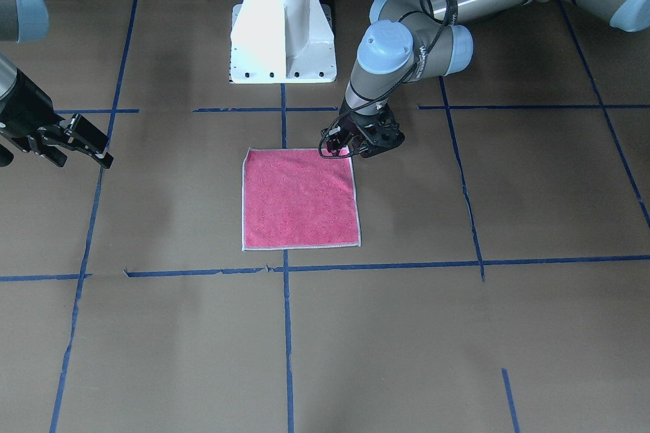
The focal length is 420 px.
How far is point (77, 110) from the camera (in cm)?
96.6
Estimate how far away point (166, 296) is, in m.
0.804
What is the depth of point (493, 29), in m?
1.136
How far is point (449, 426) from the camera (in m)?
0.730
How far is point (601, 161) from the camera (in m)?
0.972
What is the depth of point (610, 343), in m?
0.804
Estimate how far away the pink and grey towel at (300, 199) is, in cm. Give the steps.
Real size ≈ 24.9 cm
Opposite edges: (242, 199), (357, 199)
Apparent size = 357 - 242 = 115 px
Depth = focal length * real size / apparent size = 420 * 24.9 / 115 = 90.9 cm
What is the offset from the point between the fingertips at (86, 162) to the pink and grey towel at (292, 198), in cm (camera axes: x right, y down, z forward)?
31.7, 4.6, 22.8
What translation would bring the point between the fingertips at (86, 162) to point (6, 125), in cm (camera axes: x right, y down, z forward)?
-2.6, -2.9, -13.6
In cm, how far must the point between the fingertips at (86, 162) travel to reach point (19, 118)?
14.3
